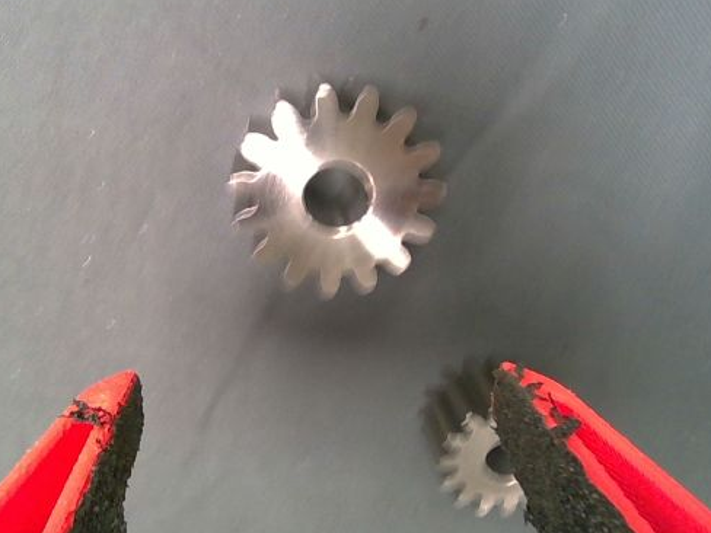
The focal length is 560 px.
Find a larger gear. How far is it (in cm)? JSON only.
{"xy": [338, 197], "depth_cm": 15.0}
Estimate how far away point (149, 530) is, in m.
0.19
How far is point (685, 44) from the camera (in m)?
0.15
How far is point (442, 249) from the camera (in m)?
0.16
